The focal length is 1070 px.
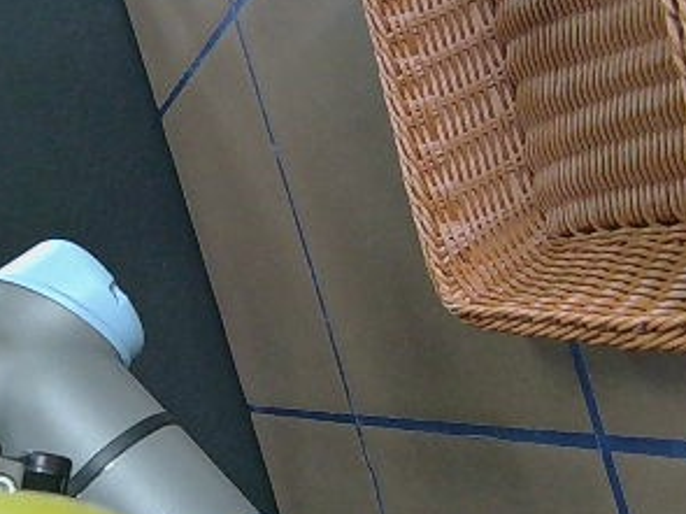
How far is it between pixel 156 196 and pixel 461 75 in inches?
32.99

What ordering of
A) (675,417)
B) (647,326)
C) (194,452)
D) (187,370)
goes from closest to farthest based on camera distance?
1. (647,326)
2. (194,452)
3. (675,417)
4. (187,370)

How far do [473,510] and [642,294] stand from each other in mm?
385

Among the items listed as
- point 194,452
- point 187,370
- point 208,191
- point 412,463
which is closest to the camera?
point 194,452

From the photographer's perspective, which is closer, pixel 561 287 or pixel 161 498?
pixel 161 498

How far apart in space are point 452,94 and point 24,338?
0.871 ft

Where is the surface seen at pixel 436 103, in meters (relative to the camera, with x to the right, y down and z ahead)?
(0.050, -0.083, 0.603)

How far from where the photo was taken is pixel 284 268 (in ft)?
3.547

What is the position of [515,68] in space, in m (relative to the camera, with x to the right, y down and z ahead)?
(0.089, -0.099, 0.589)

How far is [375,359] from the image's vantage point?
0.920m

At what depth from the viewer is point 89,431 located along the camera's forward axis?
0.488m

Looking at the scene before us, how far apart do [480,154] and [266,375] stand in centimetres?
70.2

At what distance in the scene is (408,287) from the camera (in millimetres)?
820

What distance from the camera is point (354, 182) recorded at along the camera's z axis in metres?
0.861

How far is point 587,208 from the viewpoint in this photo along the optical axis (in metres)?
0.561

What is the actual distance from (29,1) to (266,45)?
1.750ft

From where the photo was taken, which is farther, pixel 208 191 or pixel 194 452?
pixel 208 191

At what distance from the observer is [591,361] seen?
62.2 centimetres

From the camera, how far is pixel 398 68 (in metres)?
0.603

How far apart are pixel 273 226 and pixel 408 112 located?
0.482 m

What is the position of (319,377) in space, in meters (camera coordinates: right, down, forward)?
(-0.023, 0.121, 1.075)

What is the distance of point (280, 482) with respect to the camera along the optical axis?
1332 millimetres

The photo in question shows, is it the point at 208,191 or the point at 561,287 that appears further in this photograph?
the point at 208,191
